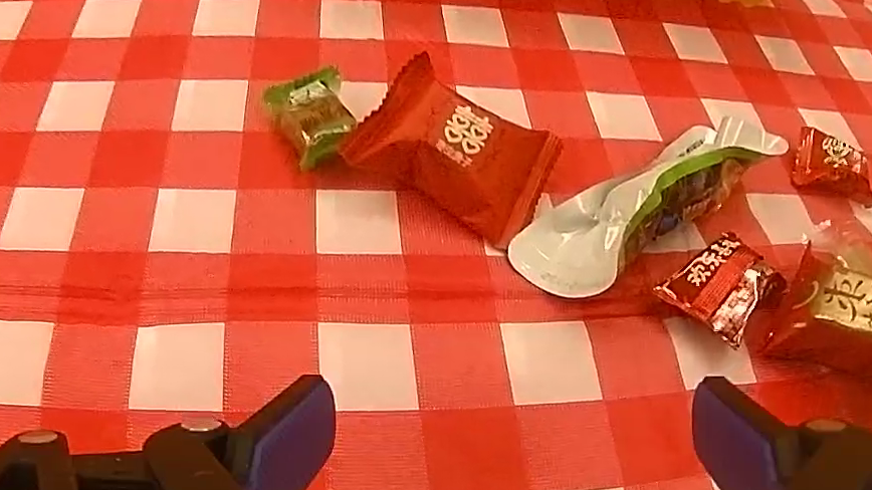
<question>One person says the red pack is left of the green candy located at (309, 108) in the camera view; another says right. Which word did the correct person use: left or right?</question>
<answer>right</answer>
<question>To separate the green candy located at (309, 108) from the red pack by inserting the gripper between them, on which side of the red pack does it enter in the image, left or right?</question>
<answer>left</answer>
